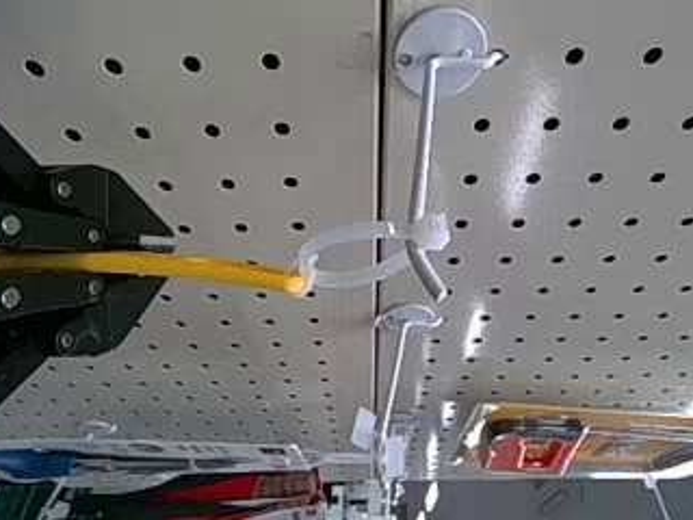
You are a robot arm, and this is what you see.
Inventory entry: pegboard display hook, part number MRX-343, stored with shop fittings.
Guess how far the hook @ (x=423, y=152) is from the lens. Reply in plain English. Looks like 13.3 centimetres.
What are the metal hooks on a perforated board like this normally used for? They are normally used to hang items, such as packaged goods or tools, for display or storage.
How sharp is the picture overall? The picture is somewhat soft and grainy, with little fine detail.
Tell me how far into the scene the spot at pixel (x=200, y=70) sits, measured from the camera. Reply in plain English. About 17.3 centimetres from the camera.
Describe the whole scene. A dark gripper reaches in from the left beside a yellow cord-like piece with a translucent loop at its end, and the loop is around a metal hook. The hook is fixed to a pale perforated board, with another hook further along. Packaged items can be seen along the bottom of the view.
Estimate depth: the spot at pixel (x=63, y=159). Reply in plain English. That's 20.6 centimetres.
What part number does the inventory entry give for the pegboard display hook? The part number given is MRX-343.
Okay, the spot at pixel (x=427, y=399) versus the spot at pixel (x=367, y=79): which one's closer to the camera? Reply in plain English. The spot at pixel (x=367, y=79) is in front.
